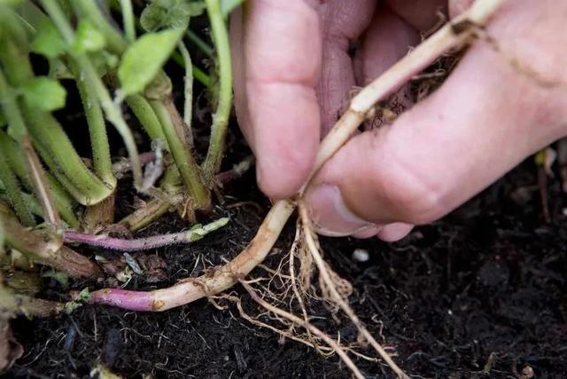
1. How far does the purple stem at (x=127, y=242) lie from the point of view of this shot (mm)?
around 292 mm
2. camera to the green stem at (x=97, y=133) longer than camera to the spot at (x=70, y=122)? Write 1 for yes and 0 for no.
0
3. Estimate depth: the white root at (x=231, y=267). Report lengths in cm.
around 29.4 cm
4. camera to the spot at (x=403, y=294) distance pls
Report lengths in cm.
around 33.3 cm
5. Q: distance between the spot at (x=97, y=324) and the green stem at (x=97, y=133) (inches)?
around 2.1 in
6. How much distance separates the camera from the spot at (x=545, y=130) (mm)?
around 259 mm
